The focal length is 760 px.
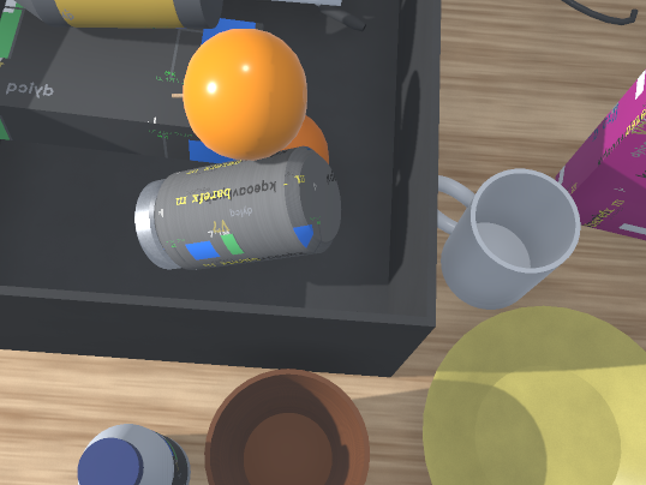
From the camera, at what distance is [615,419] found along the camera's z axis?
516 mm

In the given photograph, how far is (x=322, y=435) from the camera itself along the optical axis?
1.657ft

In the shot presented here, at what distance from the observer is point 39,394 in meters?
0.510

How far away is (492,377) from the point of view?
20.46 inches

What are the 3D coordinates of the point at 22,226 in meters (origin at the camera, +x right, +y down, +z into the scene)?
(-0.214, -0.012, 0.542)

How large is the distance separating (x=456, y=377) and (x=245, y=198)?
195 mm

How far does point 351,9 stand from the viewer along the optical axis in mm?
610

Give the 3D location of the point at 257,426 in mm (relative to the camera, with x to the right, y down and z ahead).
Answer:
(-43, 122, 505)

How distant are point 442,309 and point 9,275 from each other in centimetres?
30.4

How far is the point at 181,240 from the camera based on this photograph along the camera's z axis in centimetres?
44.9

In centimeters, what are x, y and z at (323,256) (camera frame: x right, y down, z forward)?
(0.0, 1.0, 54.4)

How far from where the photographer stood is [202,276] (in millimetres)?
536

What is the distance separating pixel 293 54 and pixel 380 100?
0.620 feet

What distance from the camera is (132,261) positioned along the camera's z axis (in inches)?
21.16

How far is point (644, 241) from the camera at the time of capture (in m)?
0.561
